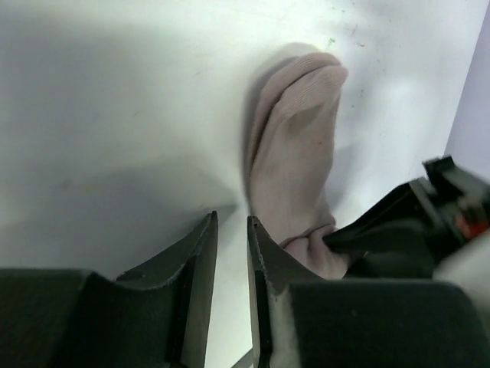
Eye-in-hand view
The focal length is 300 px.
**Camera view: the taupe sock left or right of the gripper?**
Right

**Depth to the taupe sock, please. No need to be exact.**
~18 centimeters

